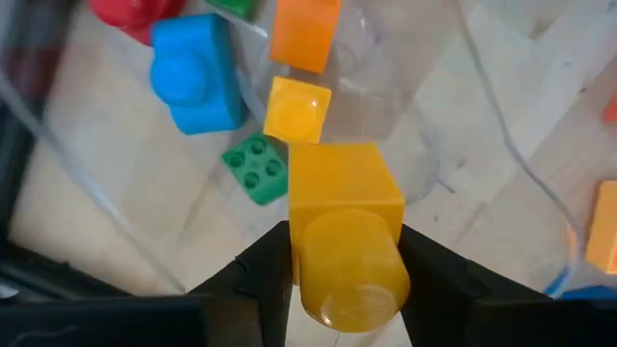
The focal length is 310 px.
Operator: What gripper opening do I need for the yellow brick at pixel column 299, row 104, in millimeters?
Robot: Looks like 29 mm.
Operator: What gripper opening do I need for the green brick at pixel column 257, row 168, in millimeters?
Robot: Looks like 29 mm.
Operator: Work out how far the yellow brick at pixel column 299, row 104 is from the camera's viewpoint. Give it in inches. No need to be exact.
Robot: The yellow brick at pixel column 299, row 104 sits about 6 in away.
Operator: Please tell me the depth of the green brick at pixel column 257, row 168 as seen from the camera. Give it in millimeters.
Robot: 183 mm, roughly.
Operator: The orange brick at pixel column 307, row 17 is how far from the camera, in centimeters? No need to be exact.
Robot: Roughly 15 cm.
